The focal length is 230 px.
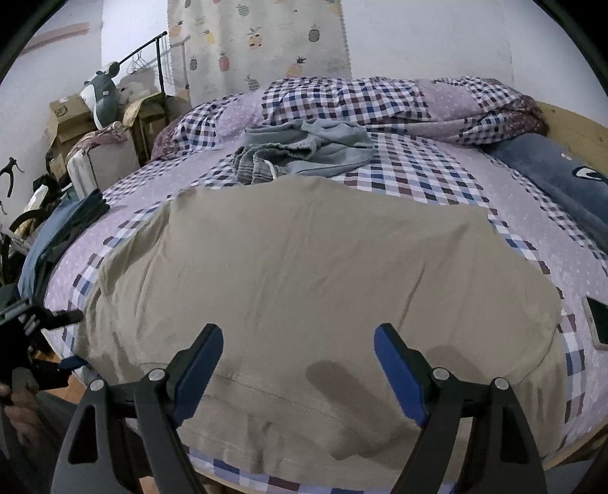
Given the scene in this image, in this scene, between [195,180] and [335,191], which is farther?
[195,180]

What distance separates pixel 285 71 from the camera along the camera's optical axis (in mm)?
998

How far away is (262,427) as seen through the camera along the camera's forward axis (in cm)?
12.1

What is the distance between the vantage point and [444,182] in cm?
40.1

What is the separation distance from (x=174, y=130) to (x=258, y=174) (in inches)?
32.71

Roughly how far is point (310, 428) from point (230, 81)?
63.54 inches

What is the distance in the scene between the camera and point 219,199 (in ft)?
1.071

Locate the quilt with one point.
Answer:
(380, 98)

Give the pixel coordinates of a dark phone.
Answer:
(599, 323)

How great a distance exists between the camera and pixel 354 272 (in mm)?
199

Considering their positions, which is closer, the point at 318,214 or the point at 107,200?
the point at 318,214

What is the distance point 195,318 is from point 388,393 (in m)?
0.160

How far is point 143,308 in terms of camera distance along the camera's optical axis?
0.195 meters

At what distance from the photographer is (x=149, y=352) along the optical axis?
162 millimetres

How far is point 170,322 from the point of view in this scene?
18.2 cm

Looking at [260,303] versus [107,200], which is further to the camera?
[107,200]

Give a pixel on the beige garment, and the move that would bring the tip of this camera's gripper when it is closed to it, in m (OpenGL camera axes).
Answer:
(304,266), offset (0.003, 0.035, -0.080)

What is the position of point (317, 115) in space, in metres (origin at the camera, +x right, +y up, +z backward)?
(0.065, 0.553, -0.748)

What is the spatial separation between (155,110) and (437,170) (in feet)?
5.331

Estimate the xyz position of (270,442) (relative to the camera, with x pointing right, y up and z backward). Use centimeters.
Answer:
(-1.8, -11.1, -11.4)

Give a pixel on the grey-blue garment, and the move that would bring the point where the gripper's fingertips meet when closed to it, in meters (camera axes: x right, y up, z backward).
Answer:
[304, 152], offset (0.008, 0.256, -0.295)
